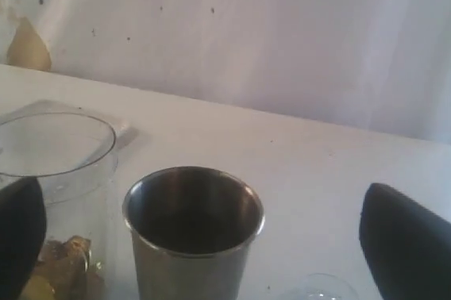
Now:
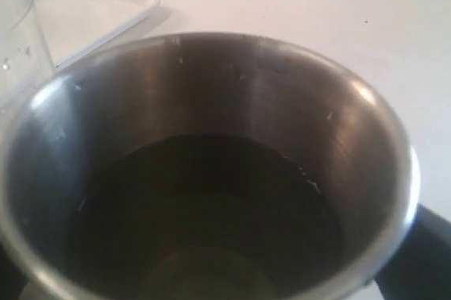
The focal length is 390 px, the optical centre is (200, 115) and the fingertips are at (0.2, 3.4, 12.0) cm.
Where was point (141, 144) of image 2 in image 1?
[168, 212]
